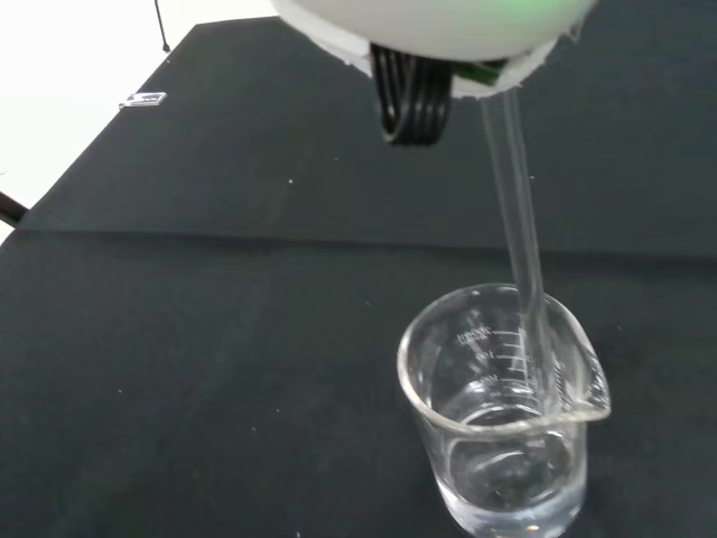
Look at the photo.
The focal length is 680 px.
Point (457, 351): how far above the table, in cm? 6.8
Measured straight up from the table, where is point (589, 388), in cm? 8.9
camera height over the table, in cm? 29.7
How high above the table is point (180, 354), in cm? 0.0
